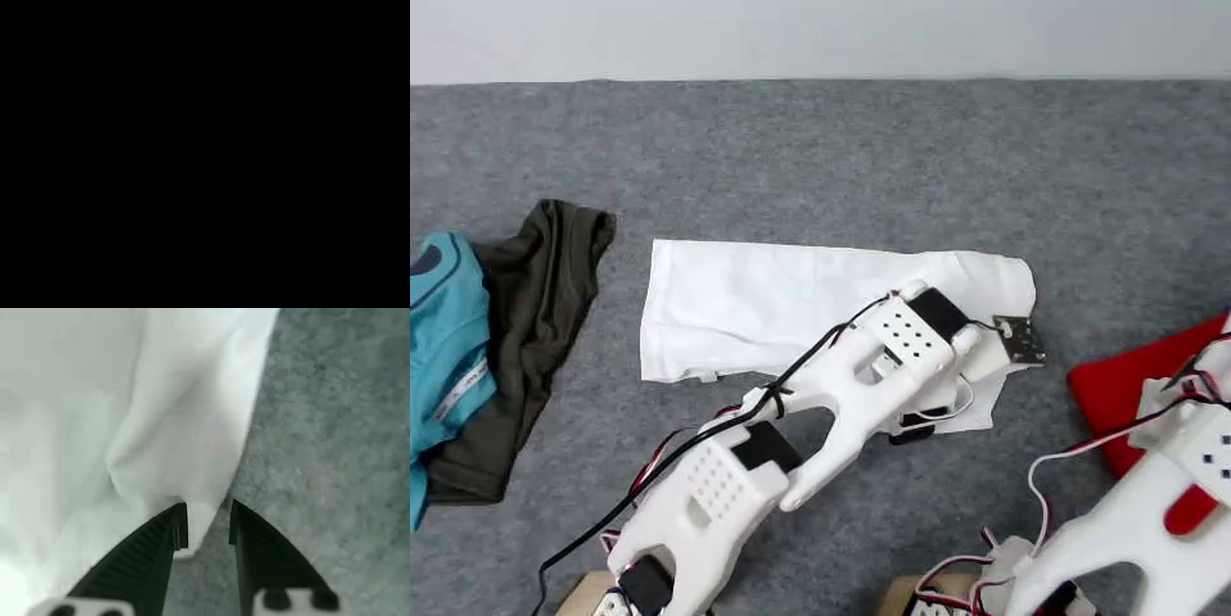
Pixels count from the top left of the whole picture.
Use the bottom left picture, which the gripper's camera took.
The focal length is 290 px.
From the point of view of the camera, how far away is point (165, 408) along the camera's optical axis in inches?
4.07

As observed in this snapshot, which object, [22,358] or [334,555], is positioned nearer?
[22,358]

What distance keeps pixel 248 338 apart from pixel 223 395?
2.0cm

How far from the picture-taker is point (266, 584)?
81 mm

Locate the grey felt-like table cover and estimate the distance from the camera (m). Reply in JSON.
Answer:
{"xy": [333, 436], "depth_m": 0.115}

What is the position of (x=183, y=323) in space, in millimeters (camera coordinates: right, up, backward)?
(-7, 44, -93)

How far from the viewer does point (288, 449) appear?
0.116 m

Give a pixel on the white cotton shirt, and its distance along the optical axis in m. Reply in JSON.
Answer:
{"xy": [97, 404], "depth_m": 0.104}

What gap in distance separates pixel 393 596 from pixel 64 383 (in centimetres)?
20.0

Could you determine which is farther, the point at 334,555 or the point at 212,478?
the point at 334,555

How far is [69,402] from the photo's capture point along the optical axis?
103 millimetres

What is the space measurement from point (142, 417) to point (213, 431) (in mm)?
26

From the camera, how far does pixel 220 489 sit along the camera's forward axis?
0.121 meters

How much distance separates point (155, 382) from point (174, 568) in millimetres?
92

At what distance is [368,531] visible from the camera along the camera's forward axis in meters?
0.140

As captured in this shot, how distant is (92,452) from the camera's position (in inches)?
4.44

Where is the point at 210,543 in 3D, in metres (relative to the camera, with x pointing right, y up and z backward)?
(0.003, -0.039, -0.139)

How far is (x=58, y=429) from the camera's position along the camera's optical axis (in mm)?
108

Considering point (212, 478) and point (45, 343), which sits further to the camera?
point (212, 478)
